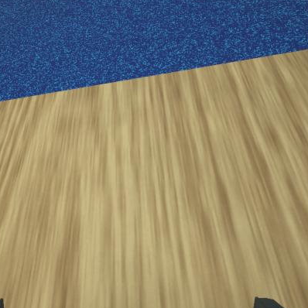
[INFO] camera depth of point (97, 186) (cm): 31
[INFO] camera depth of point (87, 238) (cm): 27
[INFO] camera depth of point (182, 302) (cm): 23
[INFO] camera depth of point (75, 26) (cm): 186
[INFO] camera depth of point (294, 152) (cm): 31
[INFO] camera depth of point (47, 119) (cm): 38
